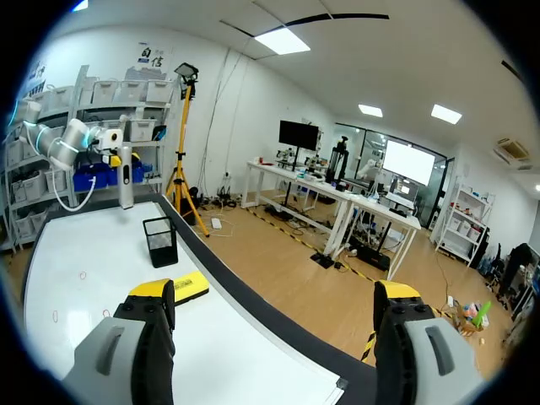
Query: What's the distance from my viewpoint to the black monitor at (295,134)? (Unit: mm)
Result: 2405 mm
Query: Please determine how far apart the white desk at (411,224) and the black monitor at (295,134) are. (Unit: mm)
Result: 1900 mm
